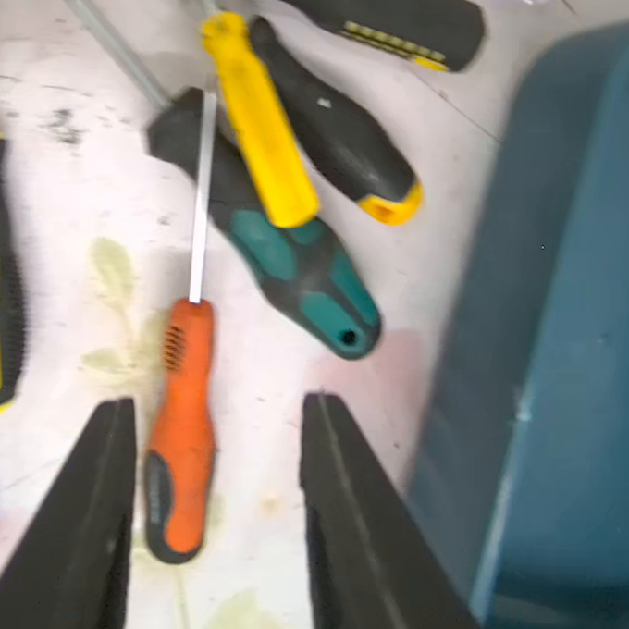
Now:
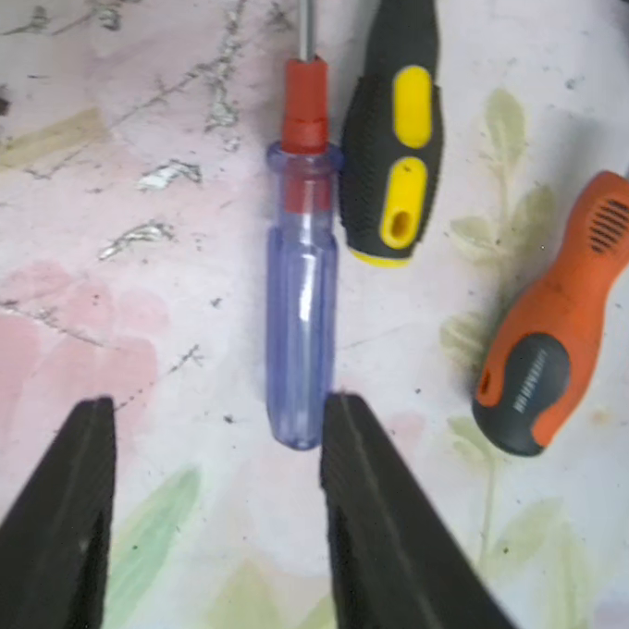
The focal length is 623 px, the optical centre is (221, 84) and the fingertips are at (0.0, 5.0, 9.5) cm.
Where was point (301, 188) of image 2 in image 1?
out of view
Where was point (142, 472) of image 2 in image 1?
out of view
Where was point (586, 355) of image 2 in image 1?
[189, 463]
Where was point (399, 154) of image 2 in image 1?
out of view
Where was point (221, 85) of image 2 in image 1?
out of view
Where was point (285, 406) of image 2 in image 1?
out of view
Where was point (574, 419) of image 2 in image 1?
[236, 514]
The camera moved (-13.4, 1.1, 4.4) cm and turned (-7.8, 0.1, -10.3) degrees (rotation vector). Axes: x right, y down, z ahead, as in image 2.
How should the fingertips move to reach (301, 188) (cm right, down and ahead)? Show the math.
In image 1: out of view, so can't triangulate
Depth by eye ~ 16.5 cm
Right of the camera ~ 2.1 cm
Down from the camera ~ 2.6 cm
From the fingertips = (right, down, depth) - fingertips = (2.1, 2.6, 16.5) - (0.0, 5.0, 9.5) = (2.1, -2.4, 7.0) cm
Is that point where the fingertips would close? no
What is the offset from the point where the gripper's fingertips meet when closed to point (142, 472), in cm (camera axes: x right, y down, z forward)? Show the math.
In image 1: out of view, so can't triangulate
Depth by eye ~ 18.7 cm
Right of the camera ~ -2.3 cm
Down from the camera ~ 10.9 cm
From the fingertips = (right, down, depth) - fingertips = (-2.3, 10.9, 18.7) - (0.0, 5.0, 9.5) = (-2.3, 5.9, 9.2) cm
Is that point where the fingertips would close? no
